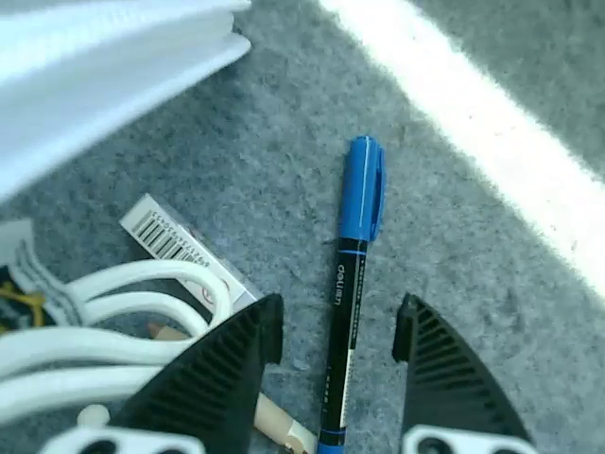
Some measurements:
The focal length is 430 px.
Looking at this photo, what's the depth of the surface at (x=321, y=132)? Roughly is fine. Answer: approx. 18 centimetres
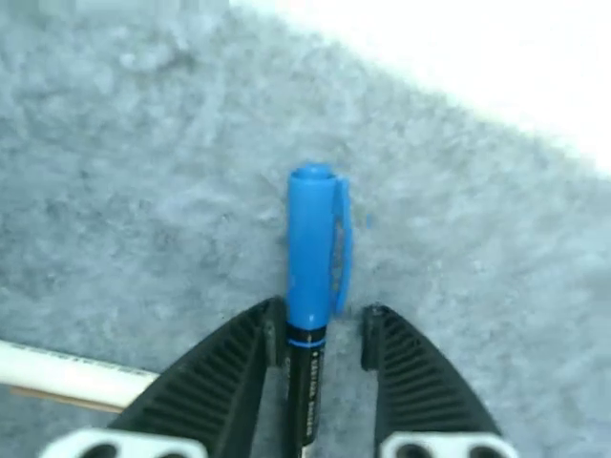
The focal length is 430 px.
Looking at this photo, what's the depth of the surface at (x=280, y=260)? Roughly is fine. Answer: approx. 12 centimetres
